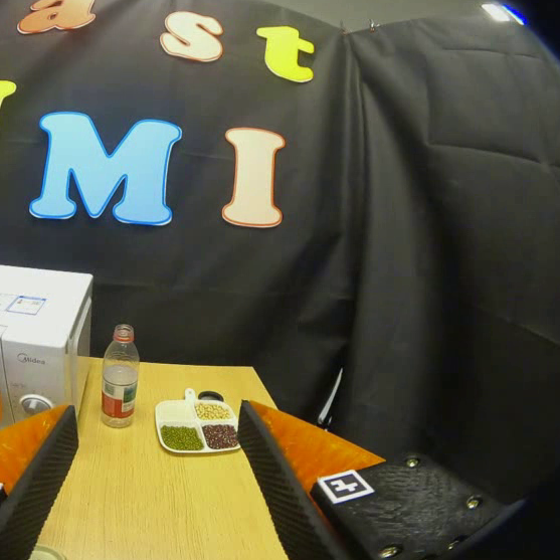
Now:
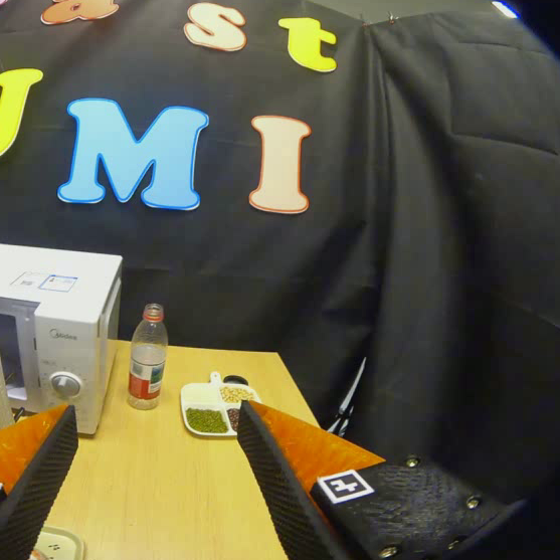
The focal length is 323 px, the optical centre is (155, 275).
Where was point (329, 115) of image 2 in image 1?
[304, 126]
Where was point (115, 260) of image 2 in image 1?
[85, 279]
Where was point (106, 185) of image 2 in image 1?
[77, 200]
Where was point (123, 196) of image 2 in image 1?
[94, 212]
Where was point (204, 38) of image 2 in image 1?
[180, 49]
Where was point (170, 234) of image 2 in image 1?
[141, 250]
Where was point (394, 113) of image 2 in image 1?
[371, 123]
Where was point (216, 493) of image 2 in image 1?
[194, 510]
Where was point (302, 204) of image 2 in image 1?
[275, 217]
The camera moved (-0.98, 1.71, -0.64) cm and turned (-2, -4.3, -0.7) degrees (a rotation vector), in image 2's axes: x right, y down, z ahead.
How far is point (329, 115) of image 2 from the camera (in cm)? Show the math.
In image 1: (304, 126)
Lens distortion: too large to triangulate
Estimated depth ≈ 69.5 cm
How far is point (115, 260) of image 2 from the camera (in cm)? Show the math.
In image 1: (85, 279)
Lens distortion: small
Without the rotation = (85, 279) rotated by (2, 4.3, 0.7) degrees = (110, 267)
Shift in y = 267 − 260 = 7 px, too small to triangulate
Estimated depth ≈ 58.9 cm
